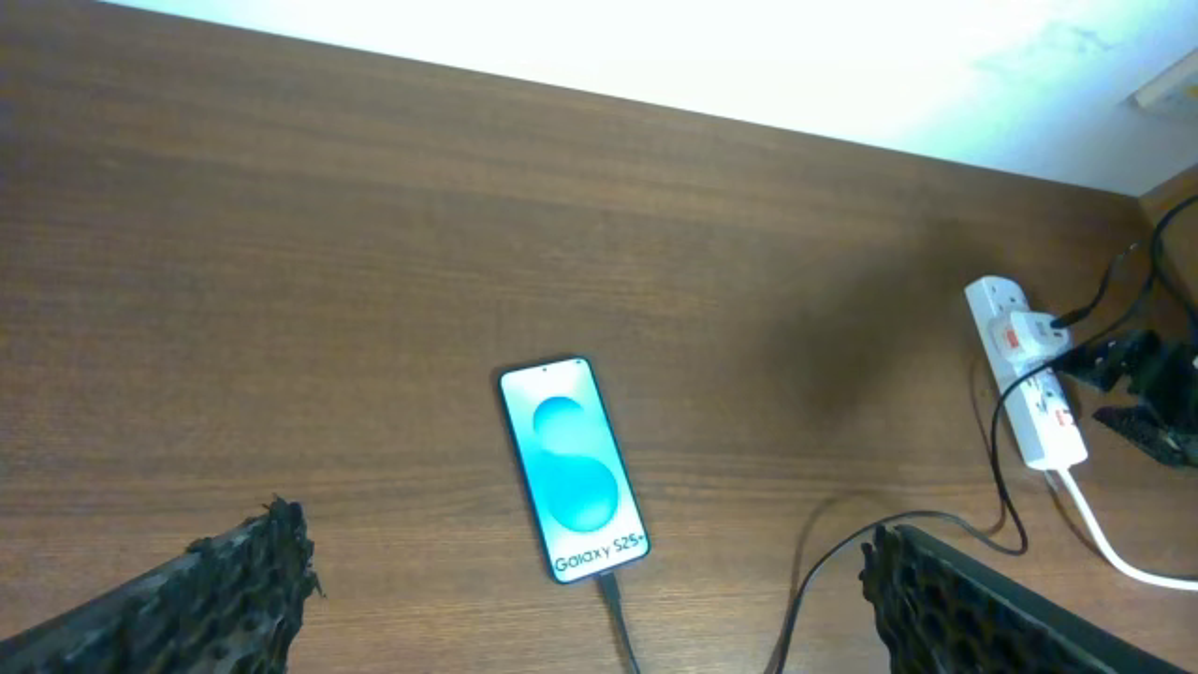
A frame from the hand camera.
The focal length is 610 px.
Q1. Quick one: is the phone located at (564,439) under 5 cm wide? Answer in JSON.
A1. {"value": false}

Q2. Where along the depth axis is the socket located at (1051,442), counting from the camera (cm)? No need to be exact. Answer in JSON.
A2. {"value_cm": 59}

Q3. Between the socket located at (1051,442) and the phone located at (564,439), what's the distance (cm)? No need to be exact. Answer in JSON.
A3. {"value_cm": 48}

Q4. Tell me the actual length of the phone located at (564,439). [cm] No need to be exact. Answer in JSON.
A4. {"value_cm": 16}

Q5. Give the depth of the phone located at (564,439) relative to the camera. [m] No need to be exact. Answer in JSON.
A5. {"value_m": 0.46}

